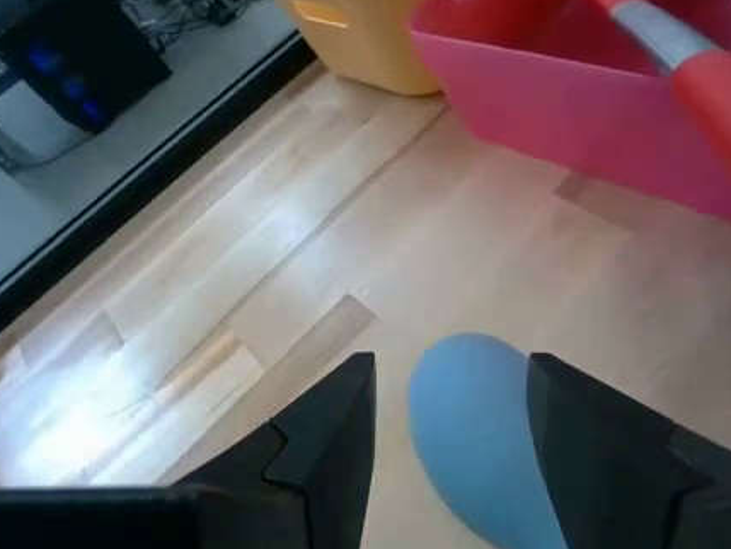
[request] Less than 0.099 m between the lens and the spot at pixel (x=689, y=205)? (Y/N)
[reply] N
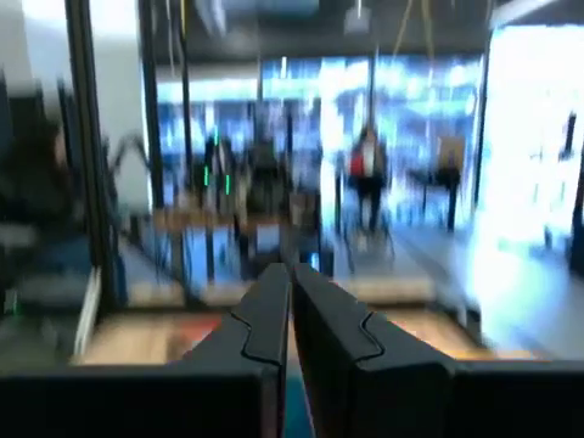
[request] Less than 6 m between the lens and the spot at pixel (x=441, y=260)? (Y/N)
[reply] Y
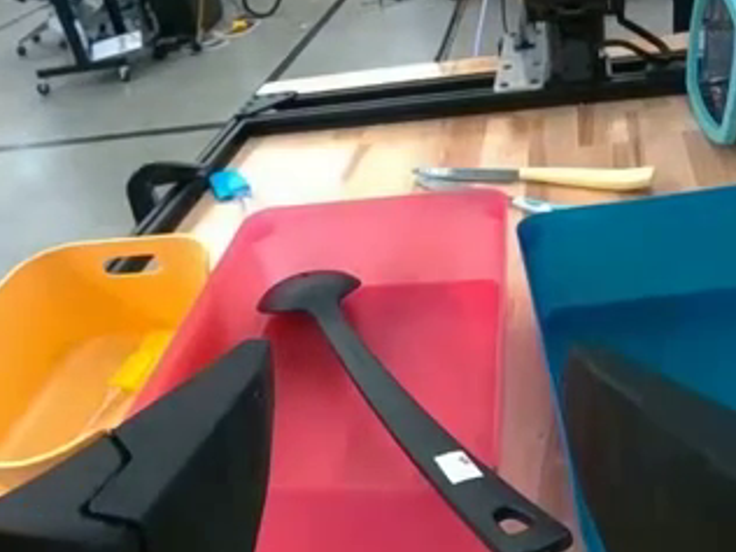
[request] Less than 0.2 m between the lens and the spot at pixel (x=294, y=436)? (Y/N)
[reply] N
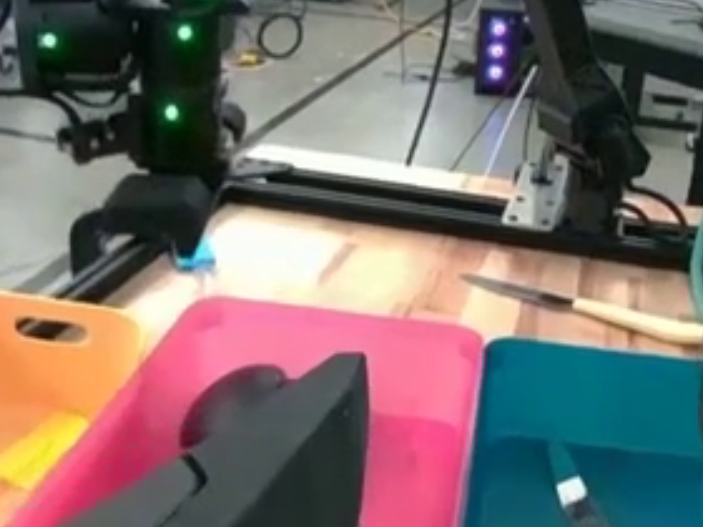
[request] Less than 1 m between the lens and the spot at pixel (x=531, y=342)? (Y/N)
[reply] Y
